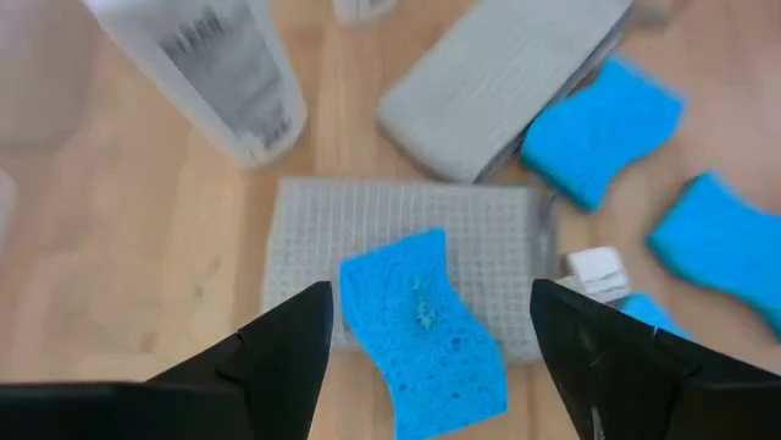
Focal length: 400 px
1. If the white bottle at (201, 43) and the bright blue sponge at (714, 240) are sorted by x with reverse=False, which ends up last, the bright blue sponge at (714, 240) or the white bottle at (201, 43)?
The bright blue sponge.
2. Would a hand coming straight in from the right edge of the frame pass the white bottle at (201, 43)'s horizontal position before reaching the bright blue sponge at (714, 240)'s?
No.
